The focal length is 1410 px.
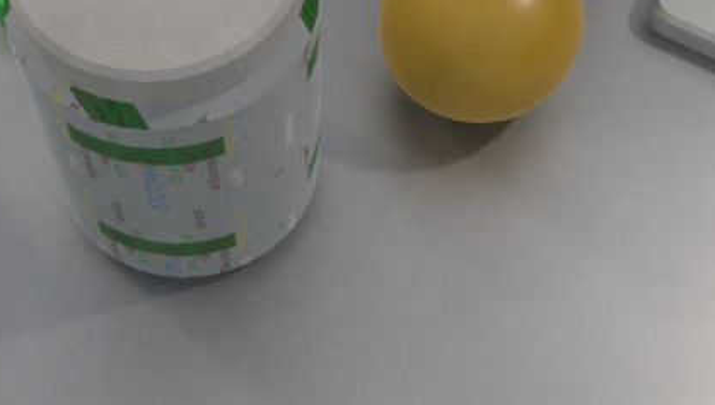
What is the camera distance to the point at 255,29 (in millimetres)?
345

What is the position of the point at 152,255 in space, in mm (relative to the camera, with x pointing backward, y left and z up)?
(-426, 63, -16)

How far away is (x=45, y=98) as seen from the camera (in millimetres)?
363

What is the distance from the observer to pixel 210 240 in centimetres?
41.8

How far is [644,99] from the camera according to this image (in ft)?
1.574

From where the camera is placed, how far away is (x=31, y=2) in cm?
34.7

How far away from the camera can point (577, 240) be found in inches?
17.95

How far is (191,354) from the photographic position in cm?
43.5

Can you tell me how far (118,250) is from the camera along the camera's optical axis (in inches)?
17.04

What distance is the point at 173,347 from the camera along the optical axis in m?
0.436

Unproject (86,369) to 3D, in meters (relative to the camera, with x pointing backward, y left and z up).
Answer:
(-0.431, 0.084, -0.052)
